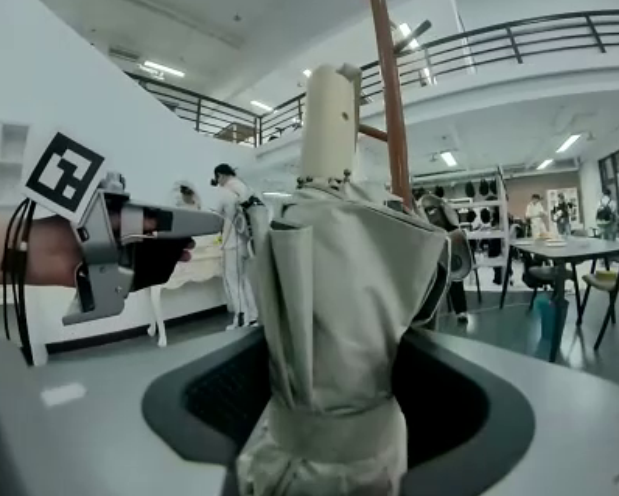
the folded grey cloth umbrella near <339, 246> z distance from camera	7.9 cm
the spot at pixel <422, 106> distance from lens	253.6 cm
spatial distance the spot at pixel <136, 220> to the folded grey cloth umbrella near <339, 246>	20.0 cm
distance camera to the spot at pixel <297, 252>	7.6 cm
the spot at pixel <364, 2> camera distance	279.8 cm
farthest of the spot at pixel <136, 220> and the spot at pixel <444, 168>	The spot at pixel <444, 168>
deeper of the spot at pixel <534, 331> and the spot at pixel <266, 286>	The spot at pixel <534, 331>
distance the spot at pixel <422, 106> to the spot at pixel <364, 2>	260.7 cm
